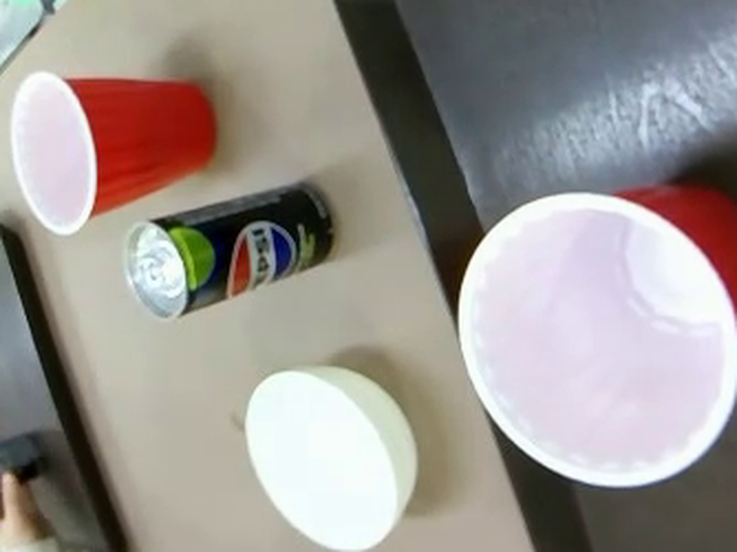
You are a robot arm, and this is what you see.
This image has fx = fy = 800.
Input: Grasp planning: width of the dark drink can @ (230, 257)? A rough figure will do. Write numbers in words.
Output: Five centimetres
